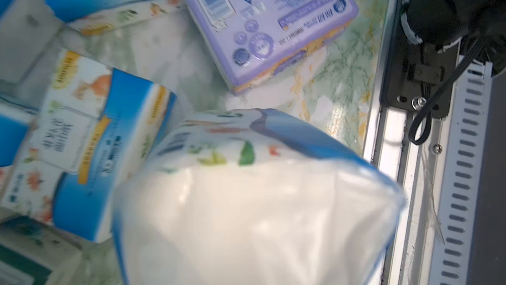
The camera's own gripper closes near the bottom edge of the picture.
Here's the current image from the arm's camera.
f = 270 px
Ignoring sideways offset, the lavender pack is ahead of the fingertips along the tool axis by 0.19 m.
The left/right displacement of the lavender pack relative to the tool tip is 0.03 m to the right.
